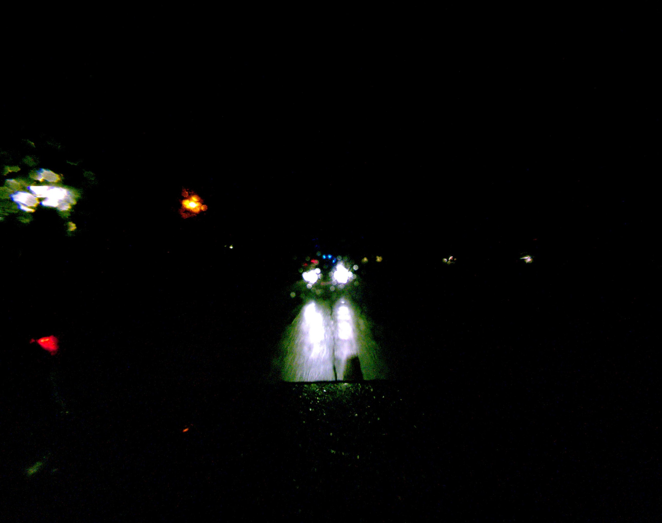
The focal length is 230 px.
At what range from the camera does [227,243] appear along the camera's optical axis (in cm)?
2551

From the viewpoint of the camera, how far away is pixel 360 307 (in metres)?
8.10

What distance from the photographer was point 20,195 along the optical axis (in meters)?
30.9

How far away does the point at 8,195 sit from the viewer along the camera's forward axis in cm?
3064

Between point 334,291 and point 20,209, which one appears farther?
point 20,209

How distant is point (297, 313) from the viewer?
24.9 ft

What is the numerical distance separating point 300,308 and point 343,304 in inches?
65.1

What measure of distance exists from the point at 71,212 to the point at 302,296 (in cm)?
4623

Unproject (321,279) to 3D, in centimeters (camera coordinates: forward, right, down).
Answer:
(1120, -52, 76)

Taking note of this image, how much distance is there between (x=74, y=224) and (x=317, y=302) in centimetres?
4298

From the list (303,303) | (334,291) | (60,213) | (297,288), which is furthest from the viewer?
(60,213)

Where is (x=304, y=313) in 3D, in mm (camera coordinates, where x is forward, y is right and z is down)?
(7667, -930, 1634)

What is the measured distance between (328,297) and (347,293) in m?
1.32

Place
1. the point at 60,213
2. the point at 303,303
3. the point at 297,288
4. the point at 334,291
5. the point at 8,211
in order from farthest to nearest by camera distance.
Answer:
the point at 60,213
the point at 8,211
the point at 297,288
the point at 334,291
the point at 303,303

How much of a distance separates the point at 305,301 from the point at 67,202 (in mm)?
46893

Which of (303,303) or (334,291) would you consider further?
(334,291)

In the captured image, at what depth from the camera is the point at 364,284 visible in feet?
51.1

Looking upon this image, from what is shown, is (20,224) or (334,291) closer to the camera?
(334,291)

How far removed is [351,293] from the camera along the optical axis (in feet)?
38.2

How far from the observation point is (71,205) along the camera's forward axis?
35310mm

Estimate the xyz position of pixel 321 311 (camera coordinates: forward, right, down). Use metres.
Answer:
(7.83, -0.36, 1.60)

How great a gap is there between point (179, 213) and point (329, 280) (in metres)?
57.2

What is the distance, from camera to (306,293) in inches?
496
